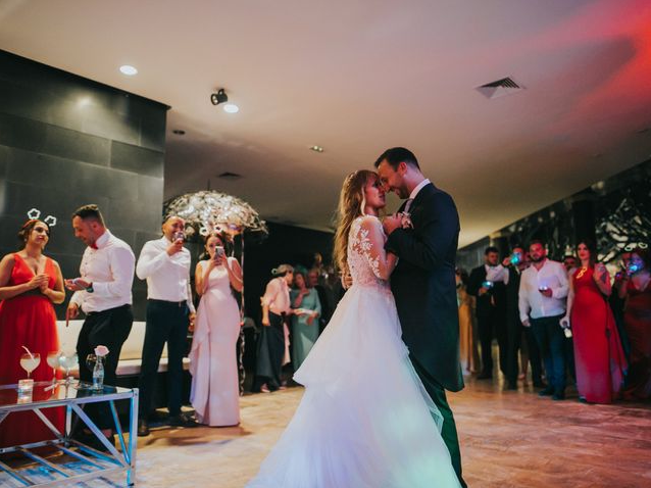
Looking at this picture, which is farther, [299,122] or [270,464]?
[299,122]

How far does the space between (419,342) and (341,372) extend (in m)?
0.37

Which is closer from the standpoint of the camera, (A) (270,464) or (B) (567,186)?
(A) (270,464)

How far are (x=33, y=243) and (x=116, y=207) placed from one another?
1266mm

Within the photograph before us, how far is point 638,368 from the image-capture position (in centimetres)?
535

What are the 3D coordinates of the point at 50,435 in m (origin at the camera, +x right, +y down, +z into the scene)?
(-1.93, 1.34, 3.41)

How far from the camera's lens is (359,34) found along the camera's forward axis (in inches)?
158

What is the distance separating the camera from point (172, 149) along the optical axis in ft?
22.0

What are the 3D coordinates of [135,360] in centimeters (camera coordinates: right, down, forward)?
(-173, 106, 442)

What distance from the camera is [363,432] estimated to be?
203 centimetres

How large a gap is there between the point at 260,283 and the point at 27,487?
29.4ft

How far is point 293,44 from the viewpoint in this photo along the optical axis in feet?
13.7

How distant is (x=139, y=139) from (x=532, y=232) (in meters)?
8.86

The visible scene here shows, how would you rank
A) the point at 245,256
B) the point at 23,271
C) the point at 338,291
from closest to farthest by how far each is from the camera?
the point at 23,271 → the point at 338,291 → the point at 245,256

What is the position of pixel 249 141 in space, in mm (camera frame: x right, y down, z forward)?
(-1004, -1354, 6406)

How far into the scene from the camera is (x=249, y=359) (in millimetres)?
9211

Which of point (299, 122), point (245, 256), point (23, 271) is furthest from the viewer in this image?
point (245, 256)

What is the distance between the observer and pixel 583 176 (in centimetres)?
817

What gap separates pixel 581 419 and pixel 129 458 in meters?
3.69

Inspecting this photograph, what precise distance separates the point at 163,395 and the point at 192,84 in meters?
3.07

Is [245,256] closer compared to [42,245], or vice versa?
[42,245]

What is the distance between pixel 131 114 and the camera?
5121mm

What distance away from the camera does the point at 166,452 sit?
3.32m
